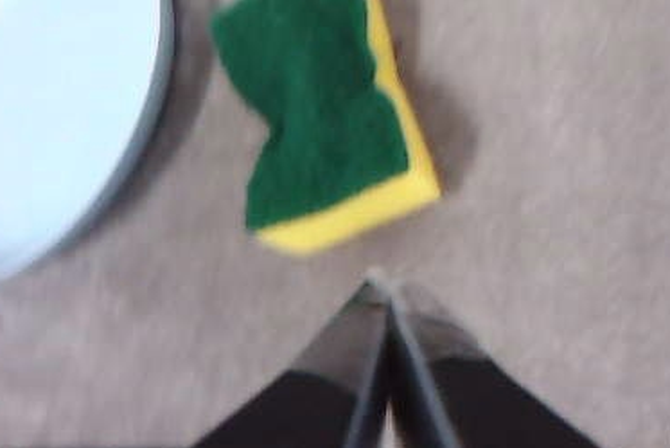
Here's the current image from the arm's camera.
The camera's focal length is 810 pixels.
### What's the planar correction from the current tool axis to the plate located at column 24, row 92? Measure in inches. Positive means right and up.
[-7.3, -2.1]

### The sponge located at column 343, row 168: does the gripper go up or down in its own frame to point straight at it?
down

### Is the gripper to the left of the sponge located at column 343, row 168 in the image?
No

